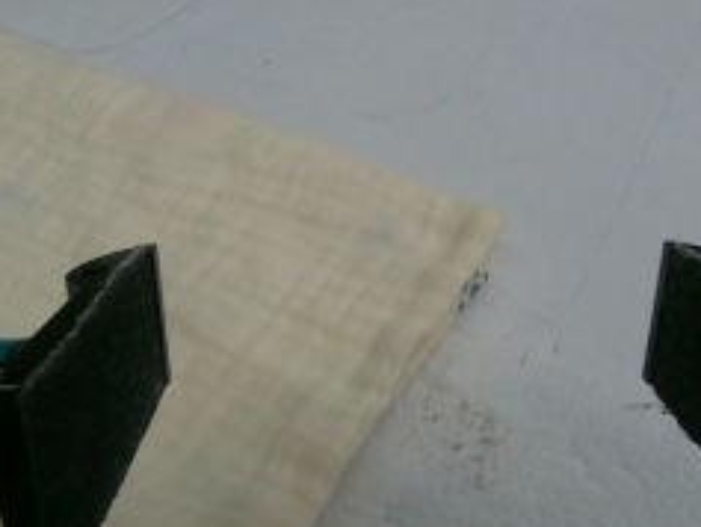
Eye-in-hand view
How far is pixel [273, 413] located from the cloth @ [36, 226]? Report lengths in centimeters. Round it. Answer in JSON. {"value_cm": 10}
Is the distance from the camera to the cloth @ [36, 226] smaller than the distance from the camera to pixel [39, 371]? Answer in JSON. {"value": false}
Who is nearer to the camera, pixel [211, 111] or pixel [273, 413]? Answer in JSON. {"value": "pixel [273, 413]"}
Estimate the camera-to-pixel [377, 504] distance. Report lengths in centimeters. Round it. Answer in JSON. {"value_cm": 15}
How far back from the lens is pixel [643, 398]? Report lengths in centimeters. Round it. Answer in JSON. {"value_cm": 16}
